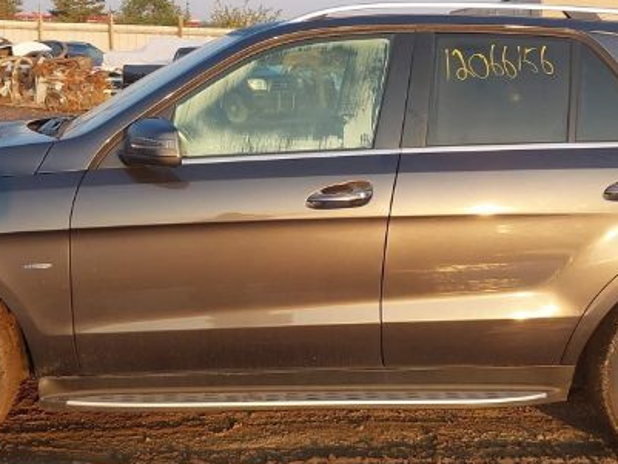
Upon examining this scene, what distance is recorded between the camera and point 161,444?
3937 millimetres

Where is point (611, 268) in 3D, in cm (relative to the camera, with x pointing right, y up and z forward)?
(115, -14, 358)

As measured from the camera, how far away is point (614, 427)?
377 centimetres

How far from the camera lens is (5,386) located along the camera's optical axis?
360 centimetres

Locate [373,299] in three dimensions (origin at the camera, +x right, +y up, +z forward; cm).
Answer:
(24, -25, 355)

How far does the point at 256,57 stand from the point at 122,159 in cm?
68

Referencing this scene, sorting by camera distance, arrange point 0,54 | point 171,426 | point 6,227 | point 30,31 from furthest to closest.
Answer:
point 30,31 > point 0,54 > point 171,426 > point 6,227

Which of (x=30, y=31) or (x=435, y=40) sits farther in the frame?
(x=30, y=31)

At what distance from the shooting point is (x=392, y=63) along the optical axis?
3.71m

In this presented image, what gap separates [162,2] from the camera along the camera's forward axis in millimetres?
60558

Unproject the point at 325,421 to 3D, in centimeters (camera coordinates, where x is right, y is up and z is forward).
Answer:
(8, -84, 422)

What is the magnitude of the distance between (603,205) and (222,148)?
147 cm

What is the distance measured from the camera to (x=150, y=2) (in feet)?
200

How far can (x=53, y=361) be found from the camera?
360cm

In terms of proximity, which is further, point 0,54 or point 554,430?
point 0,54

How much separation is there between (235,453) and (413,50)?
70.1 inches

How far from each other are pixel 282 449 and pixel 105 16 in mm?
59661

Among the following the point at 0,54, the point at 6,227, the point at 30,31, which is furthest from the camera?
the point at 30,31

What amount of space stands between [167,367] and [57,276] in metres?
0.53

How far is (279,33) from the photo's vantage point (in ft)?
12.2

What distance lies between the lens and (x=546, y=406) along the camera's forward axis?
14.8 feet

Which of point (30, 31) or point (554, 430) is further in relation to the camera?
point (30, 31)

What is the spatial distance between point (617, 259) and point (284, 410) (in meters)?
1.66
